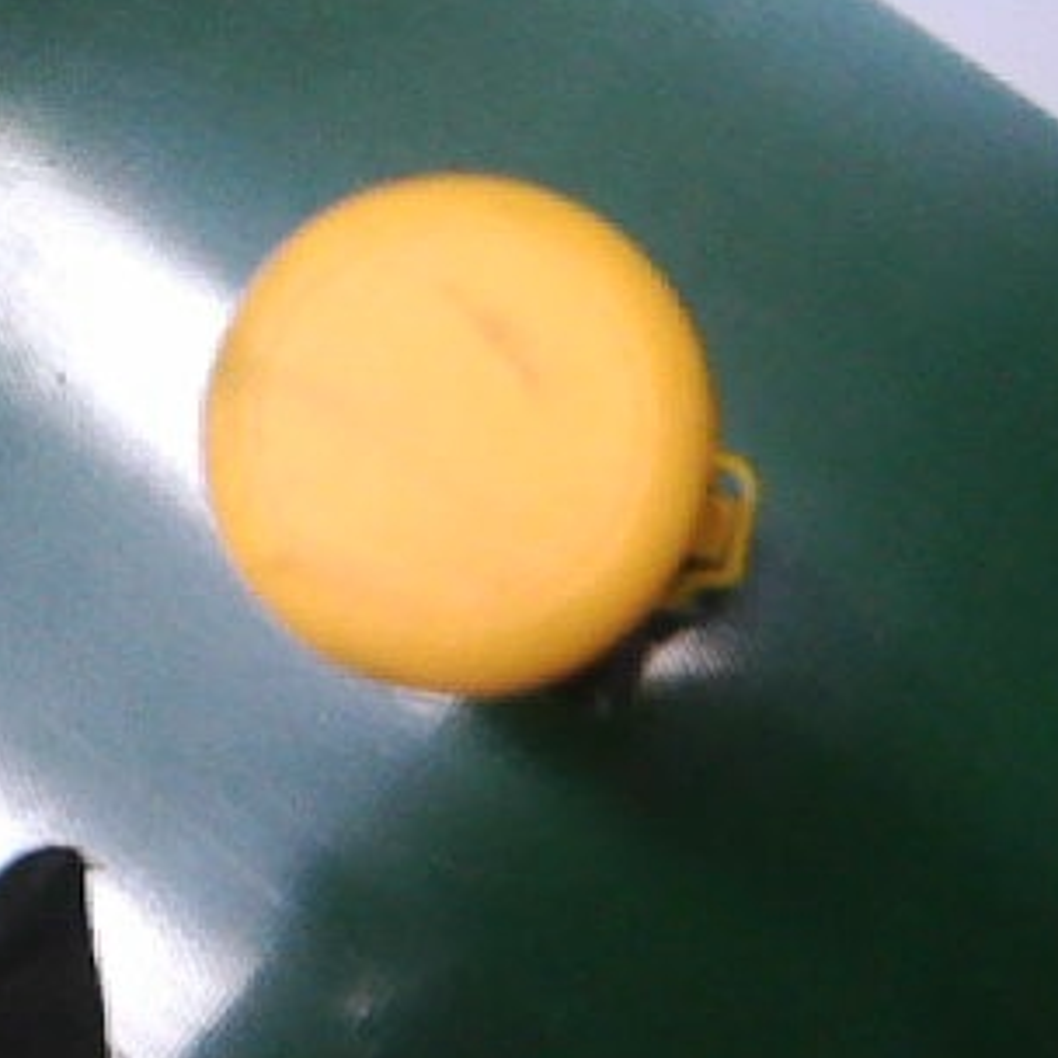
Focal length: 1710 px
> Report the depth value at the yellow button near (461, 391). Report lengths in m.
Approximately 0.113 m.
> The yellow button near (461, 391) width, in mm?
Approximately 34 mm.
